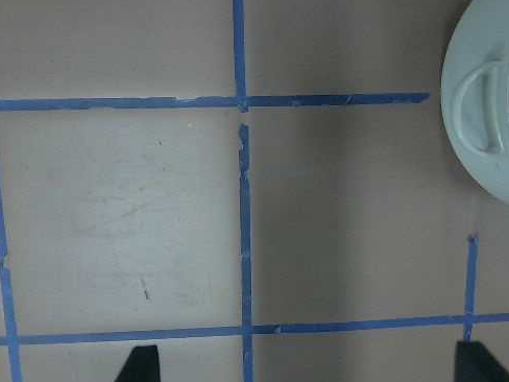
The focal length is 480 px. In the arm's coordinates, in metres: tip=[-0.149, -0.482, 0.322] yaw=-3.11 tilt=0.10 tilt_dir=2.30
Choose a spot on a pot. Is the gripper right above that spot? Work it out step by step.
Pot: pixel (481, 118)
Going straight down, the gripper lands at: (257, 180)
Gap right in the image ≈ 0.174 m
Gap up in the image ≈ 0.064 m
Image right, in the arm's axes = (cos(yaw), sin(yaw)) = (cos(-3.11), sin(-3.11)) = (-1.000, -0.032)
Image up, in the arm's axes = (-sin(yaw), cos(yaw)) = (0.032, -1.000)
Move = gap right * image right + gap up * image up = 0.174 * (-1.000, -0.032) + 0.064 * (0.032, -1.000) = (-0.172, -0.070) m
Target = tip + move = (-0.149, -0.482) + (-0.172, -0.070) = (-0.321, -0.552) m
Distance to move = sqrt((-0.172)^2 + (-0.070)^2) = 0.186 m
Lined up (within 0.02 m)? 0.186 >= 0.02, so no
